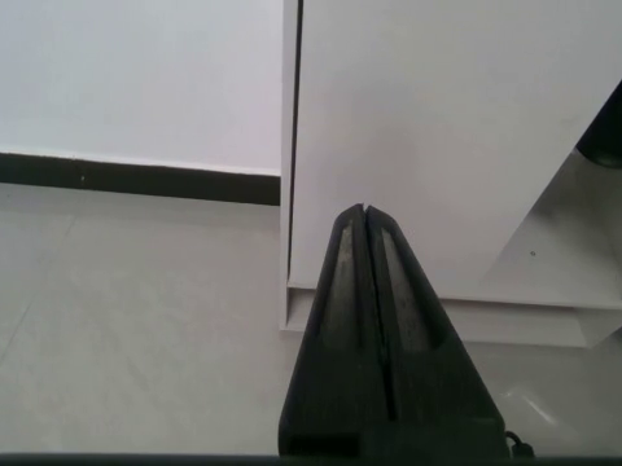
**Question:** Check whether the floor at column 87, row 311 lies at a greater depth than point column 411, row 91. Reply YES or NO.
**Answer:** YES.

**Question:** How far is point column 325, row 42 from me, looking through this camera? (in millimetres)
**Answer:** 247 mm.

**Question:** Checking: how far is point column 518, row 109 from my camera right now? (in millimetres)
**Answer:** 276 mm.

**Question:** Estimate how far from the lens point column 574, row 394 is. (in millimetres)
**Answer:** 528 mm.

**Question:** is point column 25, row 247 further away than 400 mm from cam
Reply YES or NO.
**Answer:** YES.

